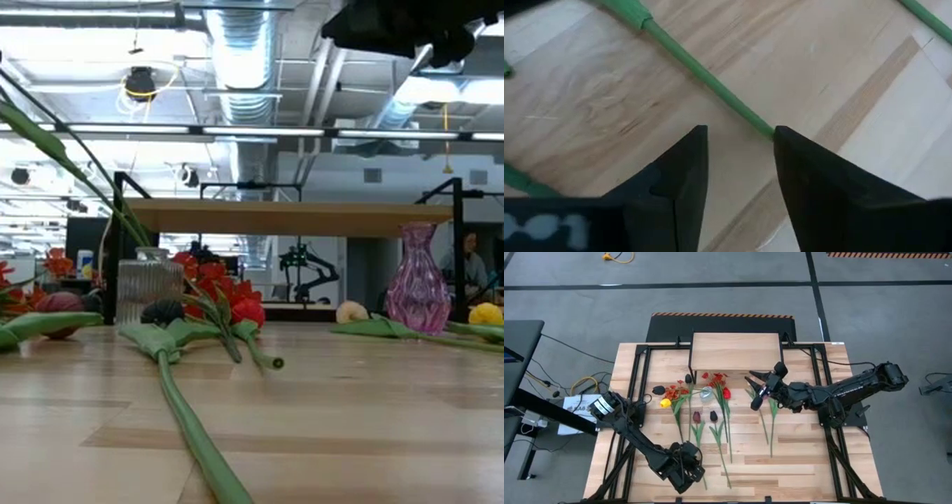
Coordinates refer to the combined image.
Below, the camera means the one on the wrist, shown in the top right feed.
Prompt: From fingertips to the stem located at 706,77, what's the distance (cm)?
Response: 2.7 centimetres.

